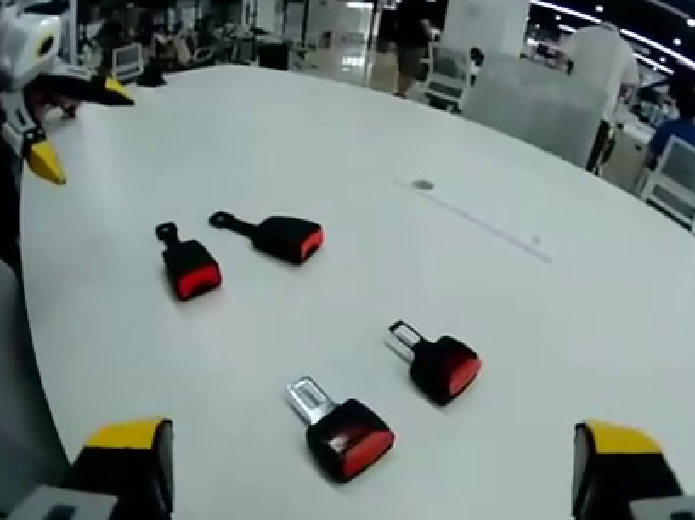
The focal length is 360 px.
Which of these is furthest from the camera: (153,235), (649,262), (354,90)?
(354,90)

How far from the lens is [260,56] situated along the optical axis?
16.595ft

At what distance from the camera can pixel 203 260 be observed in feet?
1.11

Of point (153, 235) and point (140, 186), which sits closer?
point (153, 235)

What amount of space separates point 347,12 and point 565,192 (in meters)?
6.24

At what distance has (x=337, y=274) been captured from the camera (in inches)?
15.38

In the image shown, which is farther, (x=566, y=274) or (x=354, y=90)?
(x=354, y=90)

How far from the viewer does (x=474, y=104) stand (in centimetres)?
110.0

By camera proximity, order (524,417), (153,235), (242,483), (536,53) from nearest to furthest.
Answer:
(242,483) → (524,417) → (153,235) → (536,53)

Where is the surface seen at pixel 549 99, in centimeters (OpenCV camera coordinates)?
(62.8, -50.8, 91.7)

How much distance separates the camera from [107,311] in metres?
0.31

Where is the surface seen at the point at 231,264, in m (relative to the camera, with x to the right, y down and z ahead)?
(-0.129, 0.004, 0.388)

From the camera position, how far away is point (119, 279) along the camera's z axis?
1.140ft

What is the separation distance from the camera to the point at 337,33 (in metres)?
5.40

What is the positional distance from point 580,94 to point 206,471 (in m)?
1.23

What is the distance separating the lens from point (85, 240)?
39.4 centimetres

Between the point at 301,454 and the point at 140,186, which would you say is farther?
the point at 140,186

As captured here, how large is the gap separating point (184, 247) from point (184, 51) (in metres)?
5.53

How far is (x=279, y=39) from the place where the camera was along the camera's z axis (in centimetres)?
515.1

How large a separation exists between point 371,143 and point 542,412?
62.4 centimetres

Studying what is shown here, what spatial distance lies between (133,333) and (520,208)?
0.61m

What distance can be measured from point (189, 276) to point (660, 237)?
3.045ft

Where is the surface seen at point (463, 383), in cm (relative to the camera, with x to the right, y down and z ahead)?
(9.4, 10.0, 27.1)
